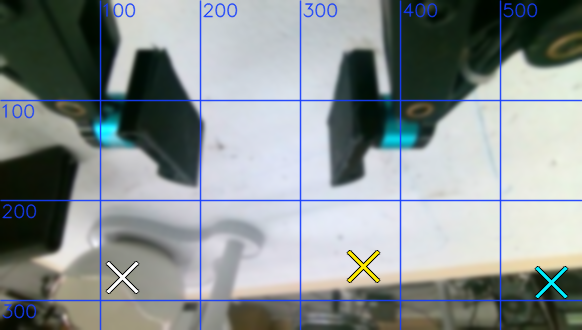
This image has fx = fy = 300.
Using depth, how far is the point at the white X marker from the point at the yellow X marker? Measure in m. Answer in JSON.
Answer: {"result_m": 0.256}
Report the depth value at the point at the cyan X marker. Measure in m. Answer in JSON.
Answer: {"result_m": 1.054}
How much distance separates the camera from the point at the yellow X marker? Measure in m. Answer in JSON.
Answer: {"result_m": 0.341}
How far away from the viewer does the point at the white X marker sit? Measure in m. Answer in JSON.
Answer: {"result_m": 0.299}
